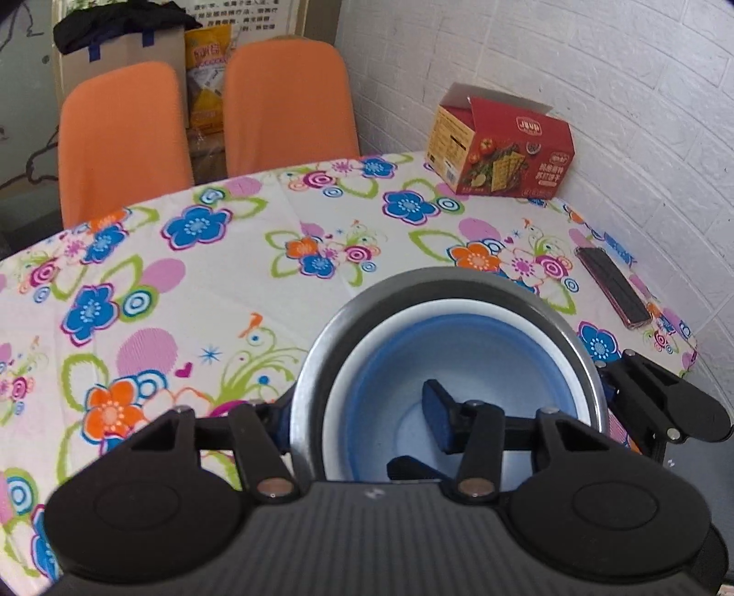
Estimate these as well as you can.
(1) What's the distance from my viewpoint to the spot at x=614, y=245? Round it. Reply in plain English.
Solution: Maybe 0.50 meters.
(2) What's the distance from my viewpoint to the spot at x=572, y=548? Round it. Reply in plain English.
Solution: Maybe 0.04 meters.
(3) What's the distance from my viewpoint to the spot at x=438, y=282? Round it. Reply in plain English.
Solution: Maybe 0.14 meters.
